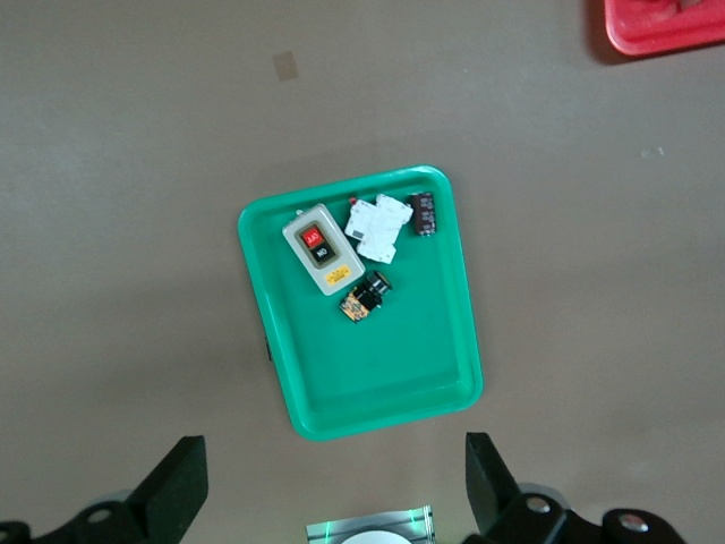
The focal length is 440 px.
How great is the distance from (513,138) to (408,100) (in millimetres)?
141

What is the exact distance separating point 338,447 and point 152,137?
1.566 feet

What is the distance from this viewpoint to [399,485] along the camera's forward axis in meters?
0.652

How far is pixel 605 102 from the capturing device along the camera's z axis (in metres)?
0.544

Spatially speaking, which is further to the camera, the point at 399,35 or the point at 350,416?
the point at 350,416

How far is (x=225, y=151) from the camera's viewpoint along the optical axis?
53.0cm

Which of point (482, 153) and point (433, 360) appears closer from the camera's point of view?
point (482, 153)

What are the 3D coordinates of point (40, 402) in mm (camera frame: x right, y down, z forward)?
(-441, 170, 589)

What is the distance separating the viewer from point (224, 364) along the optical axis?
0.592 metres

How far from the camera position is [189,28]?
19.56 inches

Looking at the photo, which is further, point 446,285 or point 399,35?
point 446,285

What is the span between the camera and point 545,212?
0.571 m

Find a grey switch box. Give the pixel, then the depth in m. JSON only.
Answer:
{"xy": [322, 248], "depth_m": 0.512}

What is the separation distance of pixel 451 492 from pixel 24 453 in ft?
2.005

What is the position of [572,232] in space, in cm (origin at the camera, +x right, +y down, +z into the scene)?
(27.4, -5.8, 58.0)

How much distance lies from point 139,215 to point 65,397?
275 millimetres

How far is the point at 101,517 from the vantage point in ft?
0.334

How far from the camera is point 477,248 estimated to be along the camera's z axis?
57.6 centimetres
